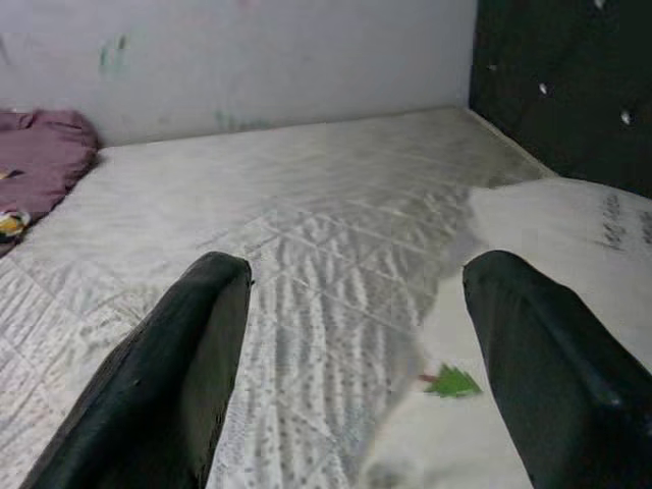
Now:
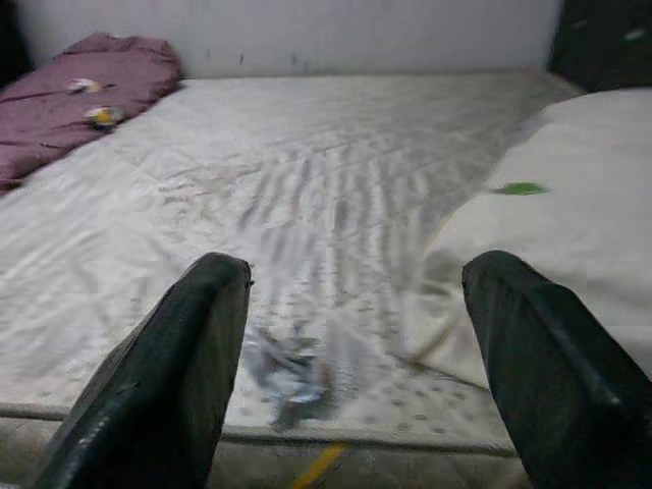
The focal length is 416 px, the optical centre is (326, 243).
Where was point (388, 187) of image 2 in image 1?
[326, 300]
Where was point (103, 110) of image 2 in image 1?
[10, 216]
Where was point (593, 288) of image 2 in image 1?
out of view
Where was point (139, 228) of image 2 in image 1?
[59, 402]
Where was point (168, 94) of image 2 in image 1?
[86, 173]
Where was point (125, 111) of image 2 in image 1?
[36, 210]
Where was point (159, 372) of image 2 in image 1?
on the gripper
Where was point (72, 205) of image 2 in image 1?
out of view
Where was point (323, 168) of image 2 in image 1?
[258, 277]
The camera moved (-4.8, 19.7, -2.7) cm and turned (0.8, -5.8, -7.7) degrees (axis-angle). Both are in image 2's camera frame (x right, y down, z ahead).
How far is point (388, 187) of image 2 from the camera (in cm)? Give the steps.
In image 1: (326, 300)
Lens distortion: small
Without the rotation = (326, 300) rotated by (-0.8, 5.8, 7.7) degrees = (360, 308)
Parallax in y = 308 - 187 = 121 px
Pixels from centre = 308 - 243 = 65 px
Depth = (focal length * move down - pixels from centre * move ahead) / parallax = (416 * 19.7 - 65 * (-2.7)) / 121 = (8195.2 - (-175.5)) / 121 = 8370.7 / 121 = 69.2 cm
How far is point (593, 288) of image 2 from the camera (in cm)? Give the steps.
In image 1: out of view, so can't triangulate
Depth ~ 30.1 cm
